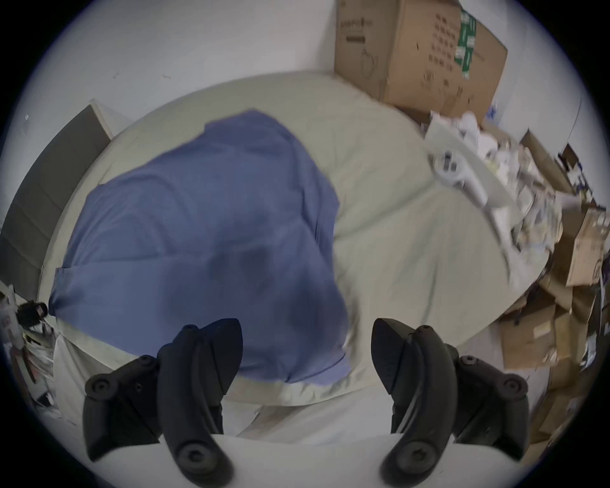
1. depth check: point (403,279) vs point (255,369), which is farther
1: point (403,279)
2: point (255,369)
1: point (403,279)
2. Identify whichever of point (407,367) and point (314,140) lies farther from the camera.
1: point (407,367)
2: point (314,140)
2: point (314,140)
3. Measure the straight-line distance from point (407,367) to point (431,292).
1: 2.5 inches
2: 19.3 inches
3: 9.8 inches
4: 4.9 inches
4: 4.9 inches
4. Point (373,111) — depth?
1: 27.3 inches
2: 52.5 inches
3: 101.0 inches
4: 14.2 inches
4: 14.2 inches
5. Distance of point (431,292) from the lens?
1: 12.4 inches
2: 6.3 inches
3: 24.8 inches
4: 3.1 inches
2: 6.3 inches
6. How far into the scene is point (234,356), counting from the camera?
1: 3.9 inches
2: 12.0 inches
3: 6.9 inches
4: 21.1 inches
1: 3.9 inches
7. What's the length of the vector from point (255,369) to point (373,111)?
1: 21.7 inches
2: 42.0 inches
1: 21.7 inches
8. What distance separates point (403,279) from point (234,356)?
1: 6.6 inches
2: 4.2 inches
1: 6.6 inches
